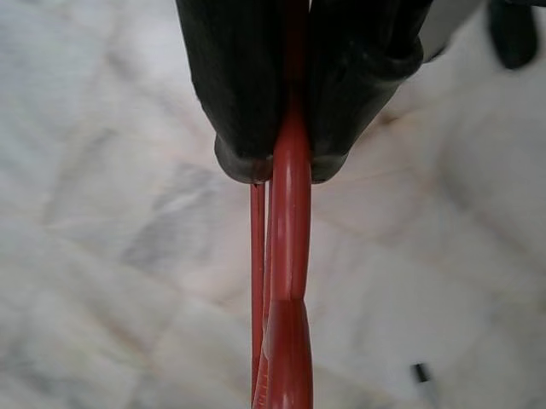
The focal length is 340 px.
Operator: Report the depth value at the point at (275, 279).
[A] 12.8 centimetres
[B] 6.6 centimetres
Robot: [B] 6.6 centimetres
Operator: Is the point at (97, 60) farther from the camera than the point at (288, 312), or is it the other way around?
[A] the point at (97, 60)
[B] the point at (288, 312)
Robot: [A] the point at (97, 60)
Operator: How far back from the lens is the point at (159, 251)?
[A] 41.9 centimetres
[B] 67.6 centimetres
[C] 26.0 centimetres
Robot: [B] 67.6 centimetres
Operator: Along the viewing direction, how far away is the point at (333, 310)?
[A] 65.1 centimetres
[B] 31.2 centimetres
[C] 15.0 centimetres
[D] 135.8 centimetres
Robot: [A] 65.1 centimetres
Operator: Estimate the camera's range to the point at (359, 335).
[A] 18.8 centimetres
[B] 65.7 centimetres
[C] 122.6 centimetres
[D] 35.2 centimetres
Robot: [B] 65.7 centimetres
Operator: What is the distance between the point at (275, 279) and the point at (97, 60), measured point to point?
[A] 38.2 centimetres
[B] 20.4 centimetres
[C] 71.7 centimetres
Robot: [C] 71.7 centimetres
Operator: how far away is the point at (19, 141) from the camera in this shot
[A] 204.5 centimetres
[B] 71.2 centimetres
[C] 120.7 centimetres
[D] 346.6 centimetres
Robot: [B] 71.2 centimetres
